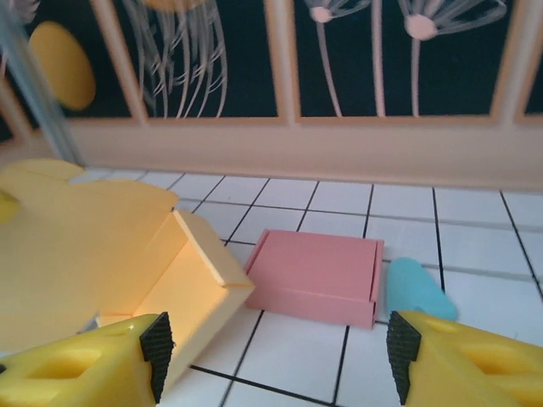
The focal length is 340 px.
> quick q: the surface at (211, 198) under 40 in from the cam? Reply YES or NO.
YES
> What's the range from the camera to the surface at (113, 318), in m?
0.364 m
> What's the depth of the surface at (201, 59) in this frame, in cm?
62.4 cm
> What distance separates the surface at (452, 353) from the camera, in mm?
66 mm
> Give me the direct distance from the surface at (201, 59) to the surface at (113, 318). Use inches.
18.8 in
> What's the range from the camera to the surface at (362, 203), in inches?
22.0 in
